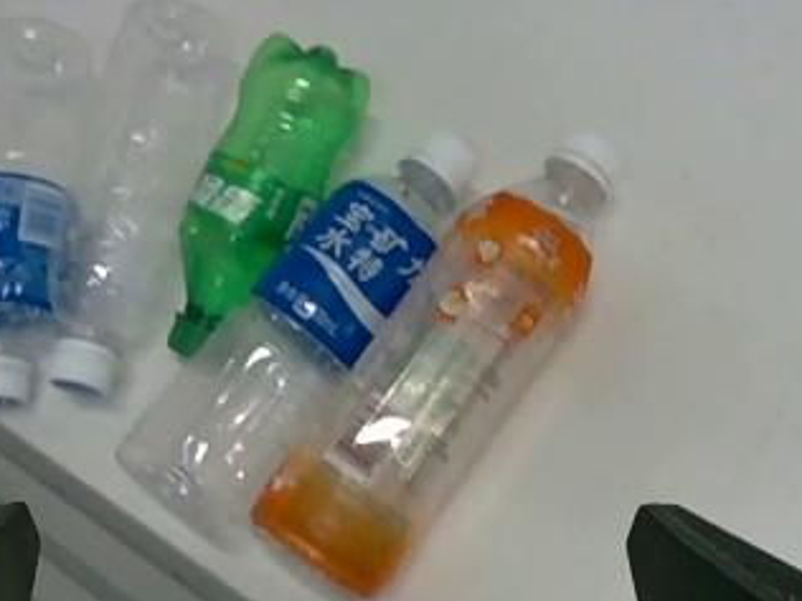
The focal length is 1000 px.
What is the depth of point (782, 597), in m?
0.102
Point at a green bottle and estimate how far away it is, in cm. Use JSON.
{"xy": [305, 102], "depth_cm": 46.6}
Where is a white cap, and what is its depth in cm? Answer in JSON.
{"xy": [85, 363], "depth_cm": 47.2}
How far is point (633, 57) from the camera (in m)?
0.481
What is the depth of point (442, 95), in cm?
50.9
